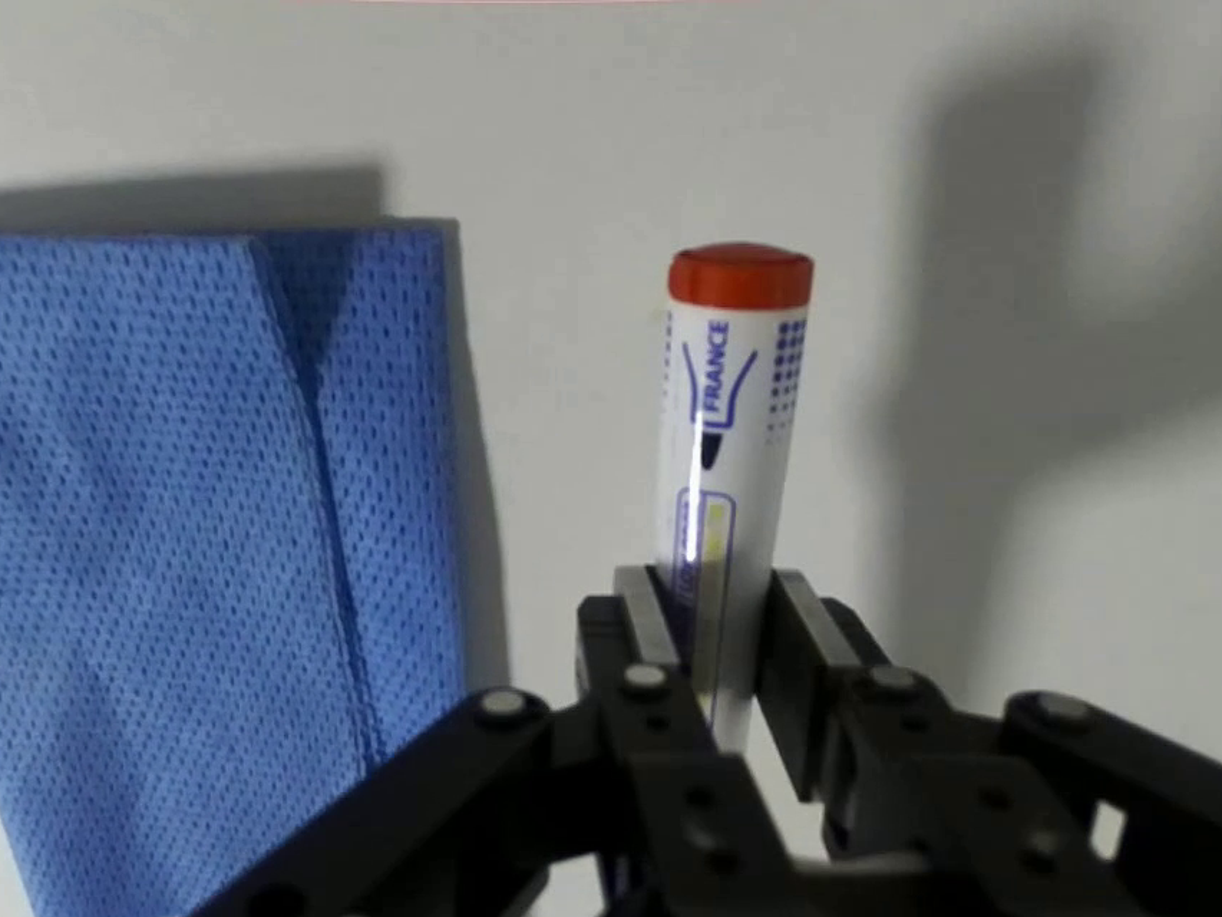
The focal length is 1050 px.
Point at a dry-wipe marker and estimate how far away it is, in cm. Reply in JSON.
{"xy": [739, 284], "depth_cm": 13.4}
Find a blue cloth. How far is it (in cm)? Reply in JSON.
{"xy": [152, 403], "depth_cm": 21.3}
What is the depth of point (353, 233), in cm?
19.9
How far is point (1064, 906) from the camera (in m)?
0.088
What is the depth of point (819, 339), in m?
0.194
